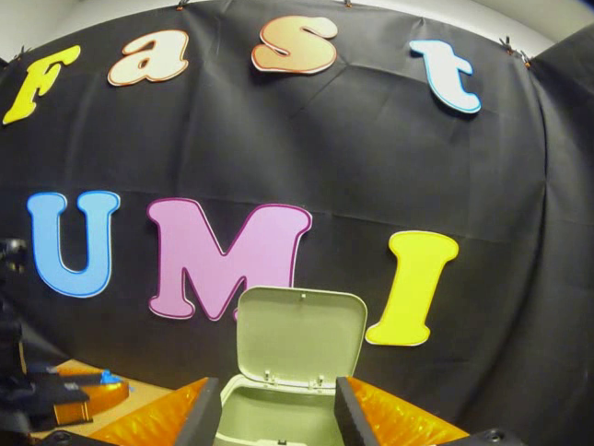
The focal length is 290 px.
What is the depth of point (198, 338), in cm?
65.4
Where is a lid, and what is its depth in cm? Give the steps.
Pixel: (300, 323)
Edges: (236, 332), (361, 343)
Span in pixels = √((361 - 236)² + (343 - 332)²) = 125 px
Real span ≈ 19.5 cm
Depth = focal length × real span / span in pixels = 290 × 19.5 / 125 = 45.2 cm
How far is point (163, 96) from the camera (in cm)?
54.0
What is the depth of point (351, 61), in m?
0.509
